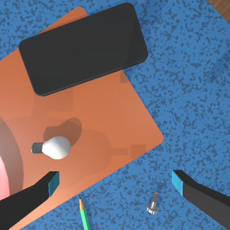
Input: Based on the hand-eye camera, up or down to aim at the phone at pixel [84, 50]?
Output: up
Input: Please find the distance between the bulb at pixel [52, 147] and the gripper's fingertips. [mm]
Output: 89 mm
Input: How far ahead, along the approach direction, is the bolt at pixel [152, 205] from the gripper fingers? [mm]
Output: 69 mm
Input: How far ahead along the tool axis is the phone at pixel [84, 50] from the TCP? [mm]
Output: 71 mm
Input: Determine whether the bolt at pixel [152, 205] is positioned to the right of the gripper in the frame.
Output: yes
